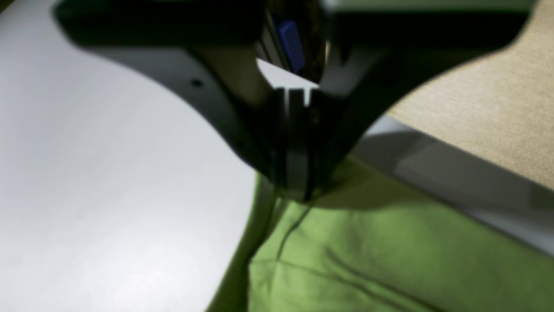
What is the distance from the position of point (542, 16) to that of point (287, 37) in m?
0.86

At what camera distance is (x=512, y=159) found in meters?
0.68

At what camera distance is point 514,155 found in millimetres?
680

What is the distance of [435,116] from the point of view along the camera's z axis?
0.82 meters

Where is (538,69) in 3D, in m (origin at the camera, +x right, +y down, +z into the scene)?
(0.751, -0.248, 0.731)

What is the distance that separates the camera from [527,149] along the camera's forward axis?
2.194 ft

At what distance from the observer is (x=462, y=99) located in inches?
31.90

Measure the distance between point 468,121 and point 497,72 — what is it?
18.2 cm

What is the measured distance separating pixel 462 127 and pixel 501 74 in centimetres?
20.4

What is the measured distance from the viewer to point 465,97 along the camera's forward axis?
2.652 feet

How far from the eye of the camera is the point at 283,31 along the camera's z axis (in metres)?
0.56

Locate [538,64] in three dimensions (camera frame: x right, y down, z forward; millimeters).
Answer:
(756, -263, 737)

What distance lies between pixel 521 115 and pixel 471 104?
0.409 feet

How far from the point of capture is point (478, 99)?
2.588ft

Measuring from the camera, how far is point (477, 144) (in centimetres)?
73.6

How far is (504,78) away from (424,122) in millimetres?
249

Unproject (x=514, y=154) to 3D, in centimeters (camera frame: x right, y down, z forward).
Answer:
(62.7, -0.5, 68.1)
